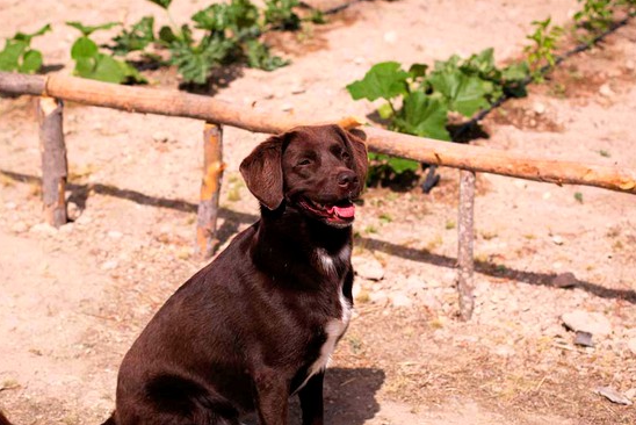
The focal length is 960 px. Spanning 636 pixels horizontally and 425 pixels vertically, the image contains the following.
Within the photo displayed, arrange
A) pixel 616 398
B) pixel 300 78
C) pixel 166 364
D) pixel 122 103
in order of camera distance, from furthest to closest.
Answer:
pixel 300 78 → pixel 122 103 → pixel 616 398 → pixel 166 364

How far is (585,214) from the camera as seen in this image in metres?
7.34

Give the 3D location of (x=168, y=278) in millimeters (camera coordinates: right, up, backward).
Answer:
(-1074, -472, -6889)

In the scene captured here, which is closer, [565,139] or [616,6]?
[565,139]

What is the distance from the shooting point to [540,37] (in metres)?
8.78

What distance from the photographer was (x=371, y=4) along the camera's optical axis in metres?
10.5

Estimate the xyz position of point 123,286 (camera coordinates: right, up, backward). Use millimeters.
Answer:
(-1383, -524, -6801)

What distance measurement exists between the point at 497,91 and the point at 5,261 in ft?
14.3

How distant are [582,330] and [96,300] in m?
3.25

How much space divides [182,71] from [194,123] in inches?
21.0

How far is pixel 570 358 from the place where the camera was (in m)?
5.99

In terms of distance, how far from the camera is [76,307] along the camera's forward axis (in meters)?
6.56

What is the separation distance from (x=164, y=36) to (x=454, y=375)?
4.71 meters

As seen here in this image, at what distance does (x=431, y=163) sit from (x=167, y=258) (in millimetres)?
2137

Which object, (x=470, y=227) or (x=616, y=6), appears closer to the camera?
(x=470, y=227)

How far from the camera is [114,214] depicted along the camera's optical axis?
7.58m

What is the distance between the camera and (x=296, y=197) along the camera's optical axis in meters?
4.44

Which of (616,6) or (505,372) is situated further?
(616,6)

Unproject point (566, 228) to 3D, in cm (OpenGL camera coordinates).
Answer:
(185, -12, -720)

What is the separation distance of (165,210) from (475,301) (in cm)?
259

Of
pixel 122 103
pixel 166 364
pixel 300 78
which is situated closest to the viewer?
pixel 166 364

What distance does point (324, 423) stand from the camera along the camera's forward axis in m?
5.45

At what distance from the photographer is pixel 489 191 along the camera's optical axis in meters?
7.62
